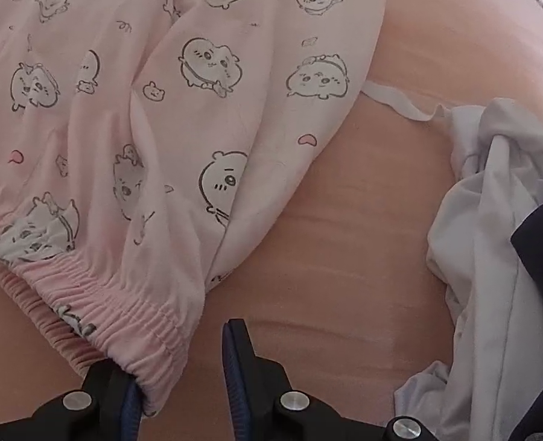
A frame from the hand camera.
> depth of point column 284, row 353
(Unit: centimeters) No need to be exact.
15 cm
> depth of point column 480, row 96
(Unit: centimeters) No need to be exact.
26 cm
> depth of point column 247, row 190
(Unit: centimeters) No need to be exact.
17 cm
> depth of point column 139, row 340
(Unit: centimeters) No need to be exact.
10 cm
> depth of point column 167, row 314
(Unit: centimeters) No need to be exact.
12 cm
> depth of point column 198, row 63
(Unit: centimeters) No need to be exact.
19 cm
